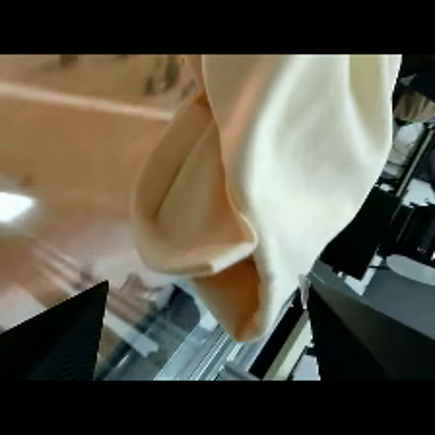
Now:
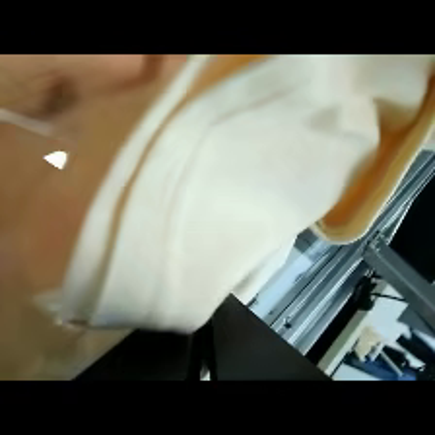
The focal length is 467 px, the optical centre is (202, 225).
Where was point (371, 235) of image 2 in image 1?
hidden
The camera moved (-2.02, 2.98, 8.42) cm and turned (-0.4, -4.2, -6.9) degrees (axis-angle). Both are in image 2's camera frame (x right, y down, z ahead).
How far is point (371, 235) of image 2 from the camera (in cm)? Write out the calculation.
Same point in image 1: hidden, so can't triangulate
Depth ≈ 49.0 cm
